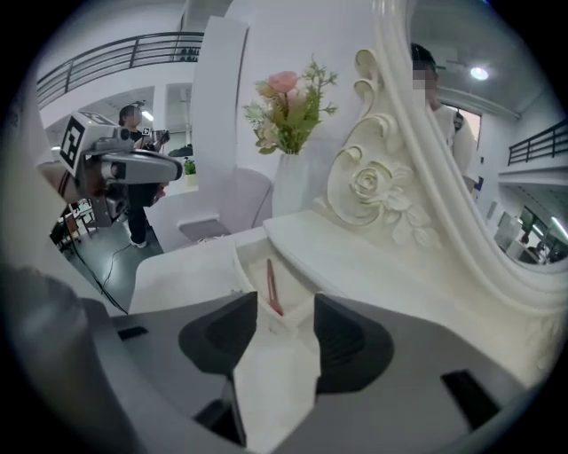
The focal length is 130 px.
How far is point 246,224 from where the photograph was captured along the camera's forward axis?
56.8 cm

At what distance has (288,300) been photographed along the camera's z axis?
0.663ft

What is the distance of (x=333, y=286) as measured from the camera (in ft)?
0.46

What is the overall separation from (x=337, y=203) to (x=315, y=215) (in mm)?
66

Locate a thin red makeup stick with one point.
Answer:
(271, 285)

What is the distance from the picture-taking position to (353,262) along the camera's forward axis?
0.17m

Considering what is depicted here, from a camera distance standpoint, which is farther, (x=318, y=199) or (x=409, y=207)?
(x=318, y=199)

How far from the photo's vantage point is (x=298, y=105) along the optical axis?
16.8 centimetres

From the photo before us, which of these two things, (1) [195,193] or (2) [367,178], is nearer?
(2) [367,178]

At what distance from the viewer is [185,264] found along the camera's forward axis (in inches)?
9.77

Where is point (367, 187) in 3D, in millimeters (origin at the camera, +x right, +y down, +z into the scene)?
(121, -59, 173)

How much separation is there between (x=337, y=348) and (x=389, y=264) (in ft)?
0.55

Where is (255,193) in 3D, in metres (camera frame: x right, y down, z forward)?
(-0.121, -0.138, 0.524)

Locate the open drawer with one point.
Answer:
[244,271]

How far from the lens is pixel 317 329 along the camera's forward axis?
0.314 feet

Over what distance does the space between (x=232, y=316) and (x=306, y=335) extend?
0.491 ft

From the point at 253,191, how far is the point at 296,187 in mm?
303

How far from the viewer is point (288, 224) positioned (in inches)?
9.90

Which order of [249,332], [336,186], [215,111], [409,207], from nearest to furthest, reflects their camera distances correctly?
[249,332] < [409,207] < [336,186] < [215,111]
